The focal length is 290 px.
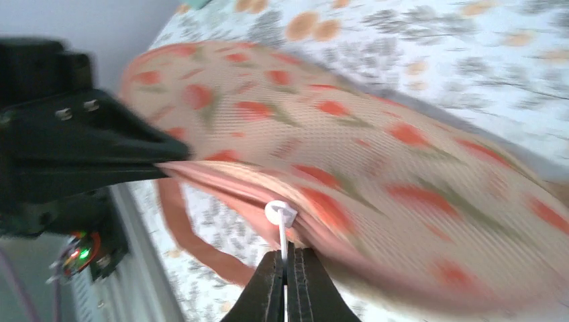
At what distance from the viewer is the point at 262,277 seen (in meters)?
0.073

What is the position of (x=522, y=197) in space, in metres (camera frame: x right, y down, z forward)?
(0.139, 0.020, 0.167)

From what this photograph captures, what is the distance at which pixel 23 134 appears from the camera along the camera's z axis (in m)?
0.130

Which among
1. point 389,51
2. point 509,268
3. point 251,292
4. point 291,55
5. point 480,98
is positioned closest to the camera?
point 251,292

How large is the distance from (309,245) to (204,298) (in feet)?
0.742

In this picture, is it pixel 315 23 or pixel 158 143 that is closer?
pixel 158 143

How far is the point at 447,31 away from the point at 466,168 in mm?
131

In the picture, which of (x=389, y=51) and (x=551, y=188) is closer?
(x=551, y=188)

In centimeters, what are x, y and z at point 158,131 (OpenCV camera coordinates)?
(-7.6, -1.9, 17.2)

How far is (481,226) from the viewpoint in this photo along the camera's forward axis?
160 mm

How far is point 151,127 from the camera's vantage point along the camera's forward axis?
0.563 ft

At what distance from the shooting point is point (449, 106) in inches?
8.58

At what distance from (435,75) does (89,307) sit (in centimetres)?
47.3

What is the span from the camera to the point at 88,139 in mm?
141

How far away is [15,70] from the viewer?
147mm

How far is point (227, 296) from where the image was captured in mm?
266

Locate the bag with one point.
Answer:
(376, 154)

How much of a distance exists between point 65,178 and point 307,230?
13.0 cm
